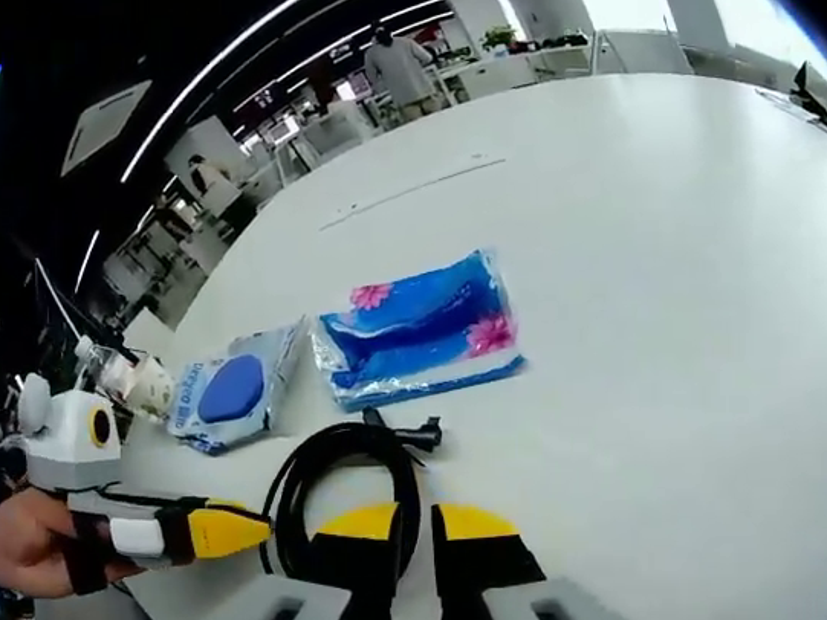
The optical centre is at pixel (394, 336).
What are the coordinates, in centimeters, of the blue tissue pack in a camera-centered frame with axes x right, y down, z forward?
0.5, -1.0, 21.0
